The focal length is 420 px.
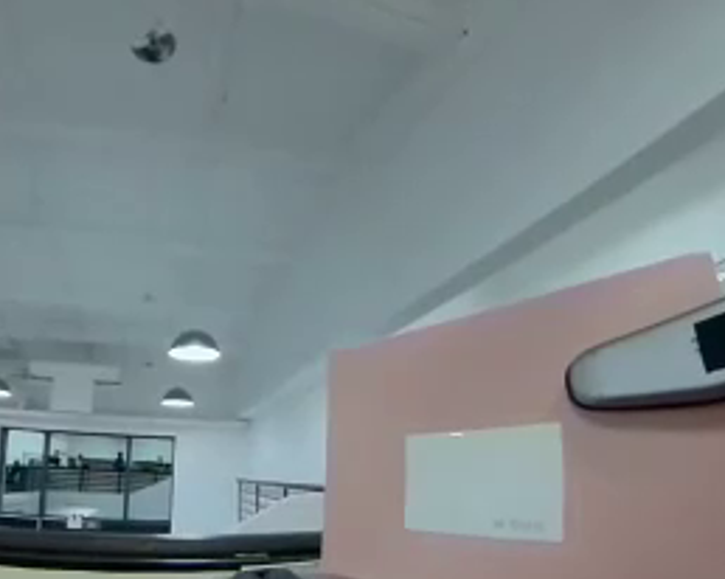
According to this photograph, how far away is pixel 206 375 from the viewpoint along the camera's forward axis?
6572 millimetres

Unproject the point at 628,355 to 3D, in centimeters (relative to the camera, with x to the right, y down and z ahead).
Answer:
(10.5, 2.3, 16.1)

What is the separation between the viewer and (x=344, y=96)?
2.90m

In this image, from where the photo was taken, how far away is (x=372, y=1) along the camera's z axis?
2.26 m

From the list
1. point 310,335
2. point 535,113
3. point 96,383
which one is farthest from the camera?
point 96,383

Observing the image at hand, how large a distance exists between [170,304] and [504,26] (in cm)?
464.5

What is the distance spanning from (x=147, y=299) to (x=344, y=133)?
10.936 feet

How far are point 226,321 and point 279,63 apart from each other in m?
3.90

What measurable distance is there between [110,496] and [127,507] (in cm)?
32.7

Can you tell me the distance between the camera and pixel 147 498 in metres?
5.53

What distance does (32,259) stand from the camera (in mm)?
3716

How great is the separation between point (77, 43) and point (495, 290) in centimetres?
394.6

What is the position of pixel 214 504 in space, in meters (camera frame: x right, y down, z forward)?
(-2.267, 3.463, 5.948)

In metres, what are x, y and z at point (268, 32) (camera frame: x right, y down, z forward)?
(-0.491, -1.553, 2.351)

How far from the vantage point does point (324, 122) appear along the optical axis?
3.07 m

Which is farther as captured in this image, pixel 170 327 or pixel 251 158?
pixel 170 327

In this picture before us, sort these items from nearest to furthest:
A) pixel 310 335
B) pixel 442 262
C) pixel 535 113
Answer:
pixel 535 113 → pixel 442 262 → pixel 310 335

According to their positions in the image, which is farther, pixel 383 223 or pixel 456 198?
pixel 383 223

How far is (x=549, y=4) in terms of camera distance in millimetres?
1917

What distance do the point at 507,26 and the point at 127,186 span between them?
302.0 cm

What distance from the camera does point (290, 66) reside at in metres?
2.60

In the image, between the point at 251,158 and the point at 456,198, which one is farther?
the point at 251,158

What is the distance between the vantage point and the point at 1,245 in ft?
11.13
